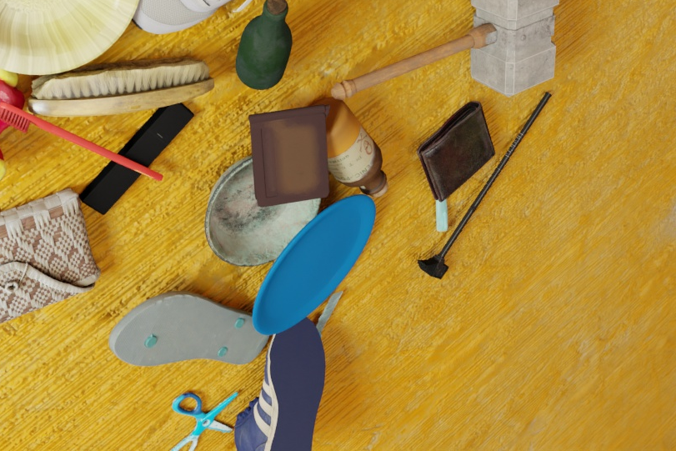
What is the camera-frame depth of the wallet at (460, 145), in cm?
107.1
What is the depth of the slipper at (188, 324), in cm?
96.4
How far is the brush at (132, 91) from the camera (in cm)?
76.5
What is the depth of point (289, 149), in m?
0.863
